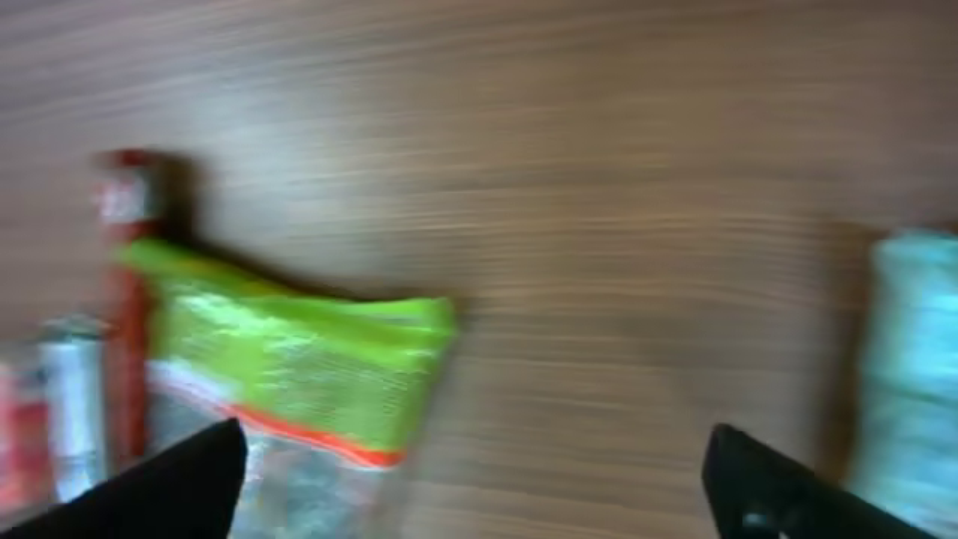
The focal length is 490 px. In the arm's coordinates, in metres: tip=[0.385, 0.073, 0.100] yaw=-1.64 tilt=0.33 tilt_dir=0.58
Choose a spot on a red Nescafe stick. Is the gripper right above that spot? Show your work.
Red Nescafe stick: pixel (130, 189)
Where the gripper would land: (530, 310)
Error right in the picture ~ -0.171 m
Error up in the picture ~ 0.048 m
Picture right, in the arm's axes = (cos(yaw), sin(yaw)) = (cos(-1.64), sin(-1.64)) = (-0.069, -0.998)
Picture up, in the arm's axes = (-sin(yaw), cos(yaw)) = (0.998, -0.069)
Move = error right * picture right + error up * picture up = -0.171 * (-0.069, -0.998) + 0.048 * (0.998, -0.069) = (0.060, 0.167) m
Goal = tip + move = (0.385, 0.073) + (0.060, 0.167) = (0.445, 0.240) m
Distance to move = sqrt(0.060**2 + 0.167**2) = 0.177 m
Lined up (within 0.02 m)? 0.177 >= 0.02, so no
